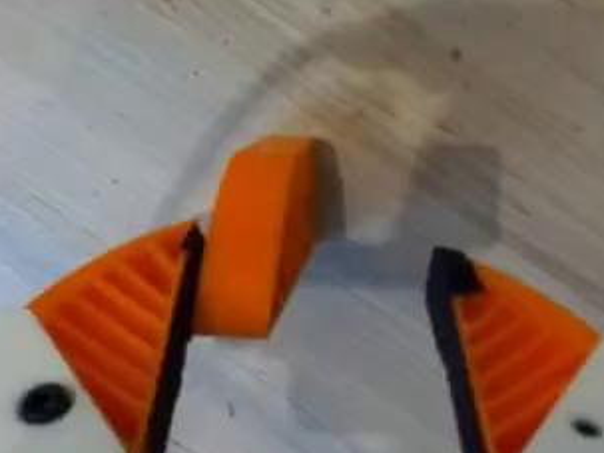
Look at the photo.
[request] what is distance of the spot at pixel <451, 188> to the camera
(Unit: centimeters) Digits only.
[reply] 24.8
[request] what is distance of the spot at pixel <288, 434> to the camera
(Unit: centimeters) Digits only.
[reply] 27.9
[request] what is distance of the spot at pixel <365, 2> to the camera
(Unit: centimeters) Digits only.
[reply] 23.8
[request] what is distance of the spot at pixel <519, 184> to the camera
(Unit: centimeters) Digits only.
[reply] 24.5
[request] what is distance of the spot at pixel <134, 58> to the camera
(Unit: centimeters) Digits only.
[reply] 25.4
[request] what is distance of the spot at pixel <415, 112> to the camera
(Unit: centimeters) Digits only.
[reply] 24.4
